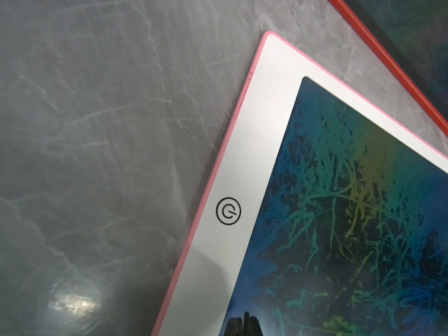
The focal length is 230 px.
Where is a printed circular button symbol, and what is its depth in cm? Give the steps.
Position in the image: (227, 210)
Endpoints: (228, 197), (228, 224)
Size in pixels = 224 - 197 = 27 px
Real size ≈ 1.3 cm
Distance from the camera = focal length * real size / size in pixels = 230 * 1.3 / 27 = 11.1 cm
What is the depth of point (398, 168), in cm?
15.2
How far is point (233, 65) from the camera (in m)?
0.119
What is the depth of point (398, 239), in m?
0.147
